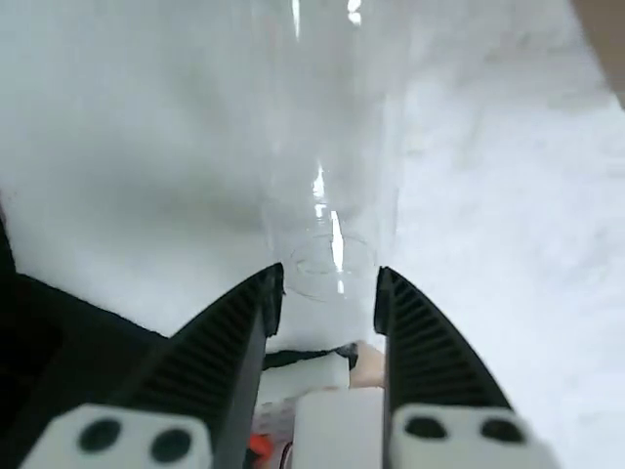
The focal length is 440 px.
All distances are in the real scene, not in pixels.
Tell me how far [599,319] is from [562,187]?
0.071 m

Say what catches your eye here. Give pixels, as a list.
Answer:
- clear bottle [327,195]

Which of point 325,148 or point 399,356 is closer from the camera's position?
point 399,356

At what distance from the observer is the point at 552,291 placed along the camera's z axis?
0.182 m

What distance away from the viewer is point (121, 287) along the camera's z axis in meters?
0.188

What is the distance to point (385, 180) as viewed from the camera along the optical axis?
0.157 meters

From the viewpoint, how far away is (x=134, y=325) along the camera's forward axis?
0.210m

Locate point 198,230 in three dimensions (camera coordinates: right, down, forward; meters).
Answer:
(-0.048, -0.002, 0.173)

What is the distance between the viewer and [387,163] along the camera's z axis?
0.503 ft

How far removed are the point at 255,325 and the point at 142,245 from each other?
8.3 cm

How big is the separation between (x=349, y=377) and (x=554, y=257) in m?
0.115

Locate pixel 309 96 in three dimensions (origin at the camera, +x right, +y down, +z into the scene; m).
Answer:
(-0.004, -0.044, 0.141)

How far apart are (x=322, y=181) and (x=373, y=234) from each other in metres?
0.030

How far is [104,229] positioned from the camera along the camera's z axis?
17.2 cm

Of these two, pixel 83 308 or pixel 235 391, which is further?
pixel 83 308

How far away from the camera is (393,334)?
10.7cm

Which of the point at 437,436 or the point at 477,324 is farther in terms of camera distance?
the point at 477,324

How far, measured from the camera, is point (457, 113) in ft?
0.466
